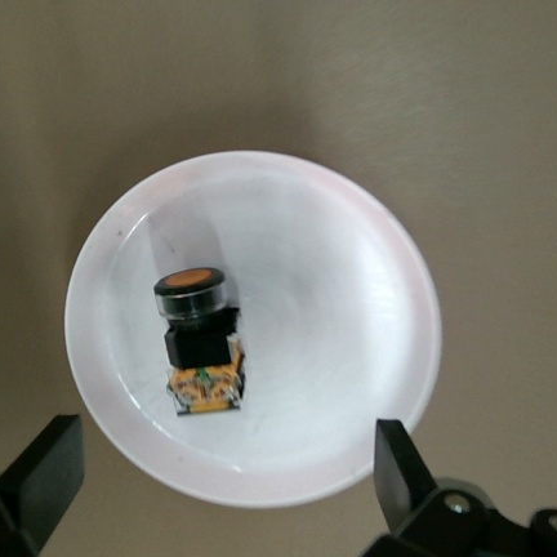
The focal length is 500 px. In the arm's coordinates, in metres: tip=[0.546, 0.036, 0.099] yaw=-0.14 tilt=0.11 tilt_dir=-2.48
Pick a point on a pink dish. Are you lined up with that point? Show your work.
Pink dish: pixel (365, 325)
Going straight down, the gripper lands at: (257, 329)
Gap right in the picture ≈ 0.055 m
Gap up in the picture ≈ 0.004 m
Picture right, in the arm's axes = (cos(yaw), sin(yaw)) = (cos(-0.14), sin(-0.14)) = (0.990, -0.140)
Picture up, in the arm's axes = (-sin(yaw), cos(yaw)) = (0.140, 0.990)
Move = gap right × picture right + gap up × picture up = 0.055 × (0.990, -0.140) + 0.004 × (0.140, 0.990) = (0.055, -0.004) m
Target = tip + move = (0.546, 0.036) + (0.055, -0.004) = (0.601, 0.032) m
Length of the move = √(0.055² + (-0.004)²) = 0.055 m
Lined up (within 0.02 m)? 0.055 ≥ 0.02, so no
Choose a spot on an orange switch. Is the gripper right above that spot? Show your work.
Orange switch: pixel (195, 344)
Going straight down, the gripper lands at: (257, 329)
Gap right in the picture ≈ -0.027 m
Gap up in the picture ≈ 0.002 m
Picture right, in the arm's axes = (cos(yaw), sin(yaw)) = (cos(-0.14), sin(-0.14)) = (0.990, -0.140)
Picture up, in the arm's axes = (-sin(yaw), cos(yaw)) = (0.140, 0.990)
Move = gap right × picture right + gap up × picture up = -0.027 × (0.990, -0.140) + 0.002 × (0.140, 0.990) = (-0.026, 0.006) m
Target = tip + move = (0.546, 0.036) + (-0.026, 0.006) = (0.520, 0.042) m
Length of the move = √((-0.026)² + 0.006²) = 0.027 m
Lined up (within 0.02 m)? 0.027 ≥ 0.02, so no
